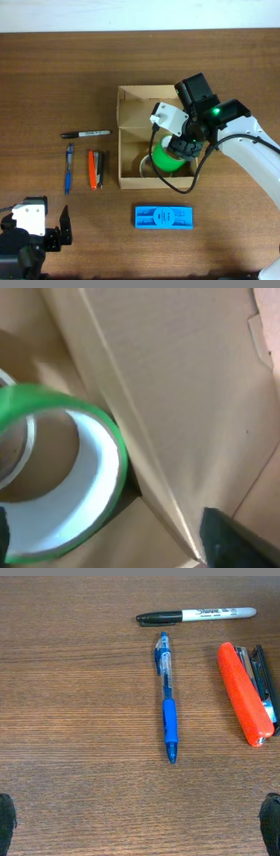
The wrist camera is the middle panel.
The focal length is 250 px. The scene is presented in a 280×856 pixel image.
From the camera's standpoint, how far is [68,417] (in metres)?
0.184

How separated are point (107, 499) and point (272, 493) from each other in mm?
87

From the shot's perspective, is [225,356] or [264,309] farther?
[264,309]

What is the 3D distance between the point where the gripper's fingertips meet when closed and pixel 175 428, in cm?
4.8

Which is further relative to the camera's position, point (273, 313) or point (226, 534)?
point (273, 313)

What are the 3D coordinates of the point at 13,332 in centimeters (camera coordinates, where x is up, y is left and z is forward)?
(6.6, 8.7, 16.4)

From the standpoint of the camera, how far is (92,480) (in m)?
0.164

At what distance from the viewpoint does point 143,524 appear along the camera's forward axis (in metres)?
0.142

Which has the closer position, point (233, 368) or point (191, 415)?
point (191, 415)

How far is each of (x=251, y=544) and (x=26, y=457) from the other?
143 mm

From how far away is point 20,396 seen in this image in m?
0.119

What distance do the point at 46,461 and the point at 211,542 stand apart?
132 mm

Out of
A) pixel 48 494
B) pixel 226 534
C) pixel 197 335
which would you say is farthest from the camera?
pixel 48 494

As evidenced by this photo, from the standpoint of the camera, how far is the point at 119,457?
5.53 inches

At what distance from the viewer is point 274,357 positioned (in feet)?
0.602

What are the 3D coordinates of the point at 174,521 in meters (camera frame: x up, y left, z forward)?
(-0.042, -0.015, 0.115)

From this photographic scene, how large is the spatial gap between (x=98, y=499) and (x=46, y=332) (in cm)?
12.0

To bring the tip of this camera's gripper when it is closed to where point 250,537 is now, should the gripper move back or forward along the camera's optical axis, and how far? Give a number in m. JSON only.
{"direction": "back", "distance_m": 0.020}

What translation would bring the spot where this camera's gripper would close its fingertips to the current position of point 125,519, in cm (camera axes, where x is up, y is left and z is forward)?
(-2.1, -0.4, 5.8)

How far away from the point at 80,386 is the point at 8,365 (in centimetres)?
5.2

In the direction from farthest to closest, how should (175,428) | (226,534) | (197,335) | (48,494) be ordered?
(48,494)
(197,335)
(175,428)
(226,534)

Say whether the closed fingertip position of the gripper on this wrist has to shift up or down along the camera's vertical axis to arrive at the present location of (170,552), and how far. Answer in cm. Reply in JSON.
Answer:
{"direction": "down", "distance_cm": 2.3}

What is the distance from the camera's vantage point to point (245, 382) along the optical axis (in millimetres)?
158

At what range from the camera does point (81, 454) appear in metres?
0.184

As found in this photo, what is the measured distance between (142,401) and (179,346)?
0.129 ft

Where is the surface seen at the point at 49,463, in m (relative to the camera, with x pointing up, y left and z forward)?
(-0.027, 0.068, 0.183)

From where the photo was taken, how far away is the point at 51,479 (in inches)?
7.23
